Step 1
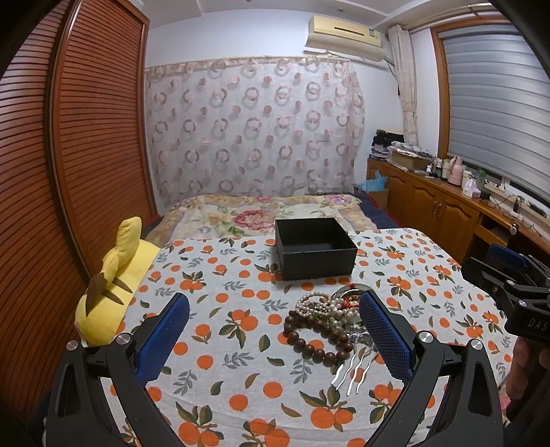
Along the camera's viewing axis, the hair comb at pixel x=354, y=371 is 0.20m out.
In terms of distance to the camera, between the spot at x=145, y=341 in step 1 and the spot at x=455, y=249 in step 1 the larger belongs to the spot at x=455, y=249 in step 1.
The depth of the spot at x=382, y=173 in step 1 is 1.95m.
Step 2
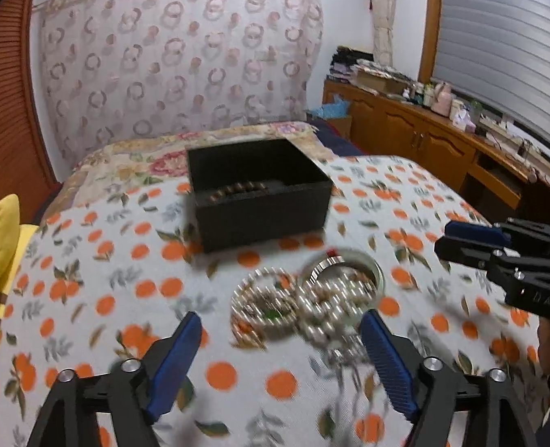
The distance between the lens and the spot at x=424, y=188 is 0.36m.
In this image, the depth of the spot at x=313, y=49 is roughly 1.78m.
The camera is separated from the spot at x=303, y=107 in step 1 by 1.87m.
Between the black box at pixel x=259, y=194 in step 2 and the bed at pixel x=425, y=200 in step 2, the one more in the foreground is the black box.
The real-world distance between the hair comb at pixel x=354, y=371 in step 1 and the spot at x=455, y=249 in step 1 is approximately 1.48m.
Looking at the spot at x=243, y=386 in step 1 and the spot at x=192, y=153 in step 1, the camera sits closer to the spot at x=243, y=386 in step 1.
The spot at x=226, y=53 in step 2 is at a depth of 1.62m.
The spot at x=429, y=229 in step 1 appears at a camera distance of 1.35m.
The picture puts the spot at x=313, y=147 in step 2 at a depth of 1.16m.
